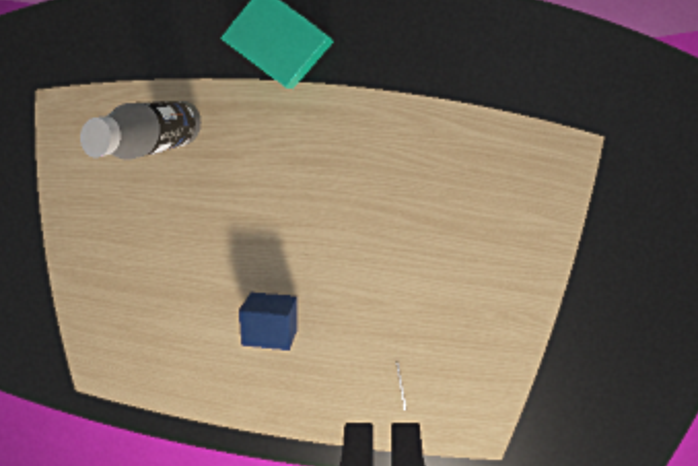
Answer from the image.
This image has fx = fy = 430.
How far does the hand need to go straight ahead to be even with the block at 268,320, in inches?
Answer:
11.1 in
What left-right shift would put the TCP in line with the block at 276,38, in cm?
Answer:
left 9.1 cm
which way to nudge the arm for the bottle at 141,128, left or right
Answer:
left
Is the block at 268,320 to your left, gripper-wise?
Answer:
yes
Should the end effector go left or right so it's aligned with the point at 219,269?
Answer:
left
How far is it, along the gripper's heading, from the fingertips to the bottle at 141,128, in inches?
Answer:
8.5 in
